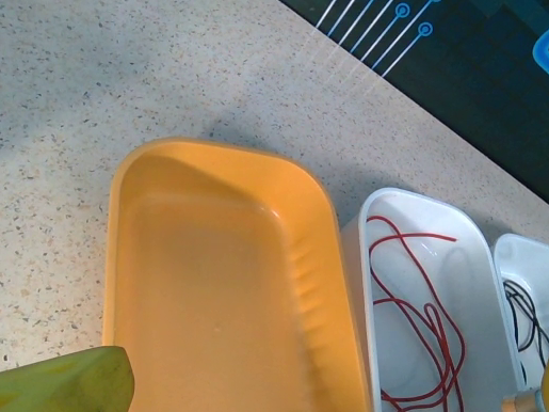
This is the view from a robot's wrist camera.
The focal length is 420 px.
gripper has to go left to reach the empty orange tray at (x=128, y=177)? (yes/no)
yes
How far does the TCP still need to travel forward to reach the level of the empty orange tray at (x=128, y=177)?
approximately 7.2 inches
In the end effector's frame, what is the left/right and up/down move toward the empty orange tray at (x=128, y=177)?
left 5.4 inches, then down 1.0 inches
